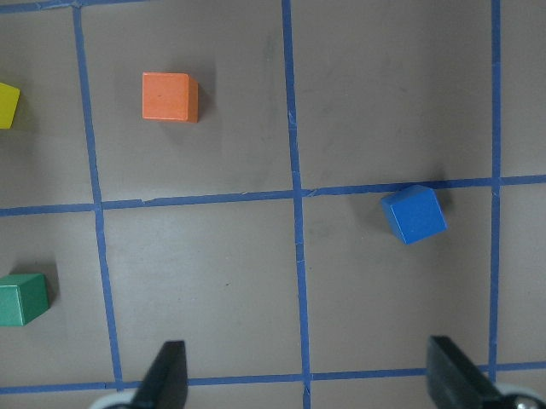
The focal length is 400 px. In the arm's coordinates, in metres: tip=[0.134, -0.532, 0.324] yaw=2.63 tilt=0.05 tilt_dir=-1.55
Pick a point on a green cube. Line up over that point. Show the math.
Green cube: at (23, 293)
Going straight down, the gripper lands at: (292, 233)
Offset right in the image ≈ -0.314 m
Offset up in the image ≈ -0.058 m
Image right, in the arm's axes = (cos(yaw), sin(yaw)) = (cos(2.63), sin(2.63)) = (-0.872, 0.490)
Image up, in the arm's axes = (-sin(yaw), cos(yaw)) = (-0.490, -0.872)
Move = offset right × image right + offset up × image up = -0.314 × (-0.872, 0.490) + (-0.058) × (-0.490, -0.872) = (0.302, -0.103) m
Goal = tip + move = (0.134, -0.532) + (0.302, -0.103) = (0.436, -0.635) m
Distance to move = √(0.302² + (-0.103)²) = 0.319 m
Already lined up (within 0.02 m)? 0.319 ≥ 0.02, so no
